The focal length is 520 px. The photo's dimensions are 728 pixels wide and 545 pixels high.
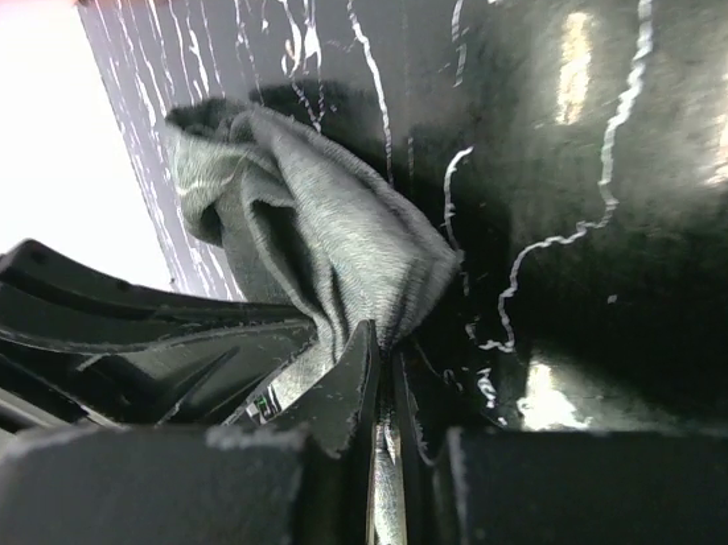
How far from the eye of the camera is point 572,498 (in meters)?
0.030

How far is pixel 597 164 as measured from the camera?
87 millimetres

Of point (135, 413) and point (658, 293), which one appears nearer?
point (658, 293)

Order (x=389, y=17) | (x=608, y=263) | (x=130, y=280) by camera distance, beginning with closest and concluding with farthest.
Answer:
(x=608, y=263) < (x=389, y=17) < (x=130, y=280)

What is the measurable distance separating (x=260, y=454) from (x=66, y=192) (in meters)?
0.759

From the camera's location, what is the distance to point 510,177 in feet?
0.348

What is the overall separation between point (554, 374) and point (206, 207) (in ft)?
0.503

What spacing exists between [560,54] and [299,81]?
10.8 centimetres

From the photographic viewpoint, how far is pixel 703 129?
0.070m

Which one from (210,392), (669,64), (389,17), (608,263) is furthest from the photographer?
(210,392)

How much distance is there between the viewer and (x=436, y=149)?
12.4 centimetres

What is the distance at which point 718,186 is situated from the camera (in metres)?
0.071

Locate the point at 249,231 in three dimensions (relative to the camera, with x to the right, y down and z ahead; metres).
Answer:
(-0.045, -0.016, 0.205)

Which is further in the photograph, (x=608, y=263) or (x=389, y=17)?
(x=389, y=17)

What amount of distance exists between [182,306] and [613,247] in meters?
0.175

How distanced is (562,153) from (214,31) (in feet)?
0.612

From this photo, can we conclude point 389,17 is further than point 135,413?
No

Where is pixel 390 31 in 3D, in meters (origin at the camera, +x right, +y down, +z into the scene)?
(0.006, -0.058, 0.122)

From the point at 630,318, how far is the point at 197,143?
16.9 cm

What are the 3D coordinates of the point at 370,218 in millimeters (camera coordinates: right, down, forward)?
(2, -14, 134)

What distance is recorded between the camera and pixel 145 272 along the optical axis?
0.794m

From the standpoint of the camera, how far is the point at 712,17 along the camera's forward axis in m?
0.064

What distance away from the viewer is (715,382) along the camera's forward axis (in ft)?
0.270
